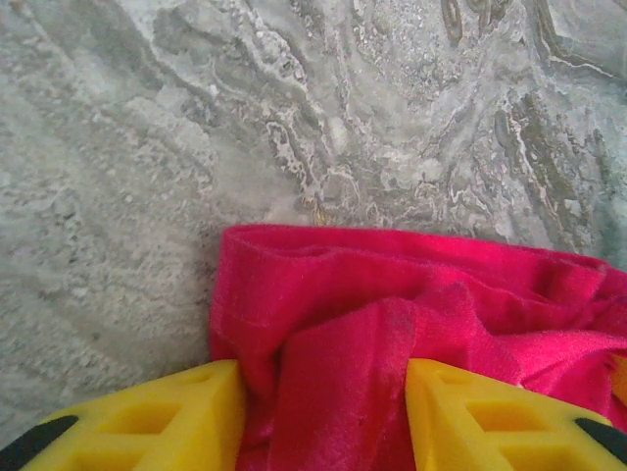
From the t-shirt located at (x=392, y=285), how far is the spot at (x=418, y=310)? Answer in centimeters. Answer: 1.3 centimeters
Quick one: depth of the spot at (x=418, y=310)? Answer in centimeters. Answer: 9.0 centimeters
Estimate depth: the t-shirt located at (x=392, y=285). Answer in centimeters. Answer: 10.1 centimeters
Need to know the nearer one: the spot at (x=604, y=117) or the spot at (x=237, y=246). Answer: the spot at (x=237, y=246)
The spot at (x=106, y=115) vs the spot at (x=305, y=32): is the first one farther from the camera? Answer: no
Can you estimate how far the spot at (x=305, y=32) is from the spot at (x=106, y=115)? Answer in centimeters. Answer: 5.8 centimeters
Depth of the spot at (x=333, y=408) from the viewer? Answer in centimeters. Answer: 7.7 centimeters
